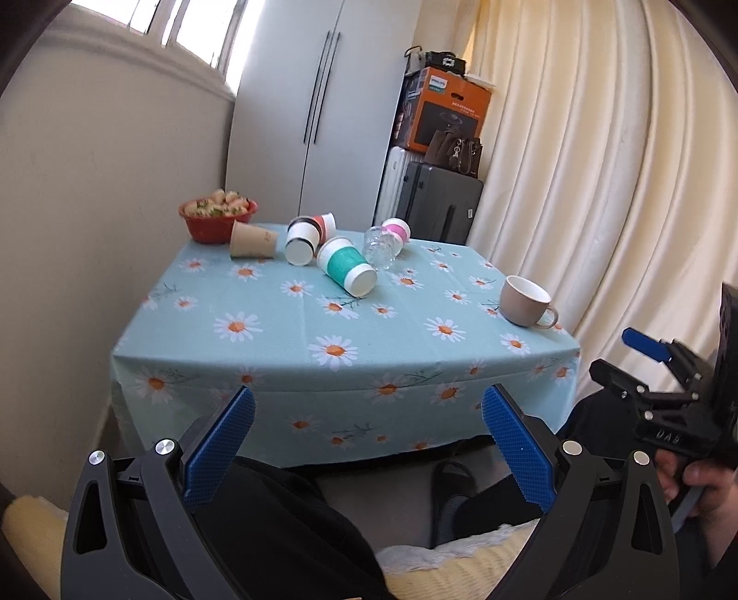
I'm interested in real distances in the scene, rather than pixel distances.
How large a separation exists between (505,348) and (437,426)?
0.177 m

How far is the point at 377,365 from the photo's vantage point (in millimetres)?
341

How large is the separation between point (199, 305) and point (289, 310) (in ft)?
0.448

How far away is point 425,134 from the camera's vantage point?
1.377 metres

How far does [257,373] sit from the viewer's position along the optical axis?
299 millimetres

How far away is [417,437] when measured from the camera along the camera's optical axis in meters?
0.465

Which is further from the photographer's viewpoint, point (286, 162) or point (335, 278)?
point (286, 162)

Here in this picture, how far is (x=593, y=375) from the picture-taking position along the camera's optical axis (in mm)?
164

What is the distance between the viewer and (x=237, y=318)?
1.169 feet

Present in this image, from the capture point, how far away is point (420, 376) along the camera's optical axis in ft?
1.202

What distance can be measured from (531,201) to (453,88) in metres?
0.807

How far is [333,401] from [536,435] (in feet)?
1.005

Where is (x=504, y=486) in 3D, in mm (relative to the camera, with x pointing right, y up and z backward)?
(218, -289, -362)

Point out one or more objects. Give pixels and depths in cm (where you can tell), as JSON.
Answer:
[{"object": "clear glass", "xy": [380, 249]}, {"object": "daisy tablecloth", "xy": [277, 319], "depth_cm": 37.5}, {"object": "beige mug", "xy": [523, 301], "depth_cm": 46.2}, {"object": "teal-banded cup", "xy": [346, 273], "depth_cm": 44.4}, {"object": "pink-banded cup", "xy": [396, 230], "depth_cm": 65.0}, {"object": "orange box", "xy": [442, 111], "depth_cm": 130.0}]

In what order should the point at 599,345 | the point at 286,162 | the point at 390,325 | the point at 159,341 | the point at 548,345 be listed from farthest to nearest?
the point at 286,162
the point at 599,345
the point at 548,345
the point at 390,325
the point at 159,341

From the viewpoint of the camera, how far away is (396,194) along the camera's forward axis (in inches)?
64.24

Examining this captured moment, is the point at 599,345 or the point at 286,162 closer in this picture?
the point at 599,345

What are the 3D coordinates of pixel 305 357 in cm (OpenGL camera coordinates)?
(-7.7, -5.6, -32.6)
